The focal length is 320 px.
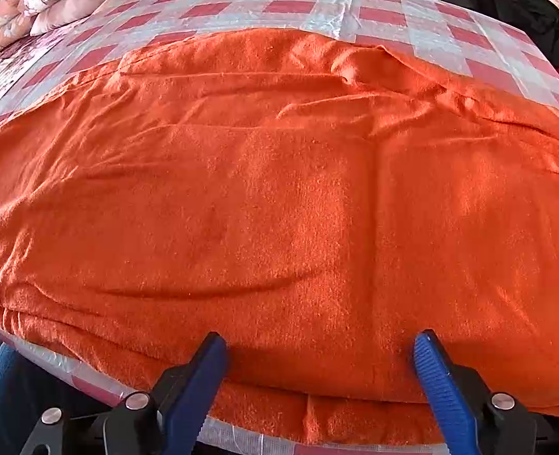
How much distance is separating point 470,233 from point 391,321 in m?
0.061

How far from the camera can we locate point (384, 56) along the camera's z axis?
19.2 cm

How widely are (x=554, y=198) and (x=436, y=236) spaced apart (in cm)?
8.9

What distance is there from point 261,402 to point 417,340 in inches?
2.51

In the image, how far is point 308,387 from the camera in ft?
0.355

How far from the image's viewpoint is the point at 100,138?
20.0 cm

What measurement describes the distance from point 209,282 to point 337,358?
64 mm

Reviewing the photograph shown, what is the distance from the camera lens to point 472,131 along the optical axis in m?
0.170

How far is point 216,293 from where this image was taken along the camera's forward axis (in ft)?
0.441

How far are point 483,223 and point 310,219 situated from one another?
0.086 metres

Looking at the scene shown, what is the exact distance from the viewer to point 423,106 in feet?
0.597

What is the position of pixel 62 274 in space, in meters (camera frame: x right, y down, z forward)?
(-0.119, 0.022, 0.144)

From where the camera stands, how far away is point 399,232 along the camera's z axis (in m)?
0.139

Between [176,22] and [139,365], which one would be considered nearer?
[139,365]

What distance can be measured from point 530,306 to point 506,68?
29.8cm

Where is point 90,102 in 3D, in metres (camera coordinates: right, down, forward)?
(-0.165, -0.110, 0.228)

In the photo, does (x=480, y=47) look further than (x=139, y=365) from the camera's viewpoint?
Yes

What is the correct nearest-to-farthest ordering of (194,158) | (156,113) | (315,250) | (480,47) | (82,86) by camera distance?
(315,250) < (194,158) < (156,113) < (82,86) < (480,47)

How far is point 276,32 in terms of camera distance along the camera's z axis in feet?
0.692

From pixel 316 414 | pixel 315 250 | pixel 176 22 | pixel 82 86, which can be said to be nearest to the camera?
pixel 316 414

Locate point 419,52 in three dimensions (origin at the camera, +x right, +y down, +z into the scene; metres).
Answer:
(0.130, -0.176, 0.261)

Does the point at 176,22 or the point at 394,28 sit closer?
the point at 394,28

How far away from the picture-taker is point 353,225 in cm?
14.3
